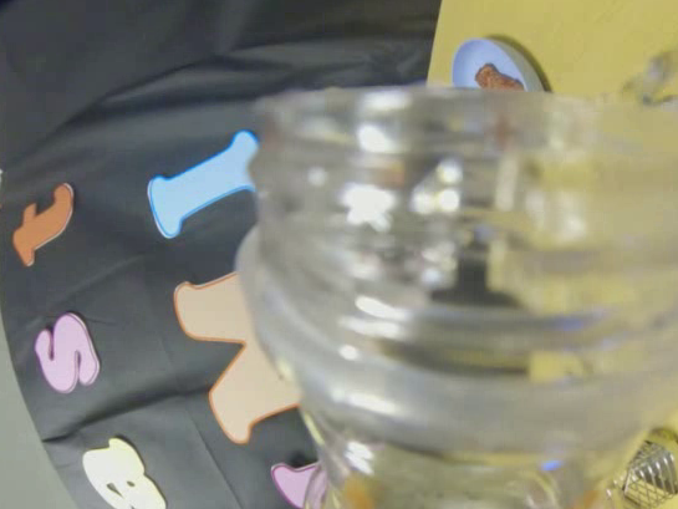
**The spot at pixel (190, 288) is less than 180 centimeters from camera, true? Return a boolean.**
True

**Which of the spot at pixel (126, 247) or the spot at pixel (580, 60) is the shorter distance from the camera?**
spot at pixel (580, 60)

**Please verify whether the lens is less than 130 centimeters from the spot at pixel (207, 214). Return a boolean.**
True

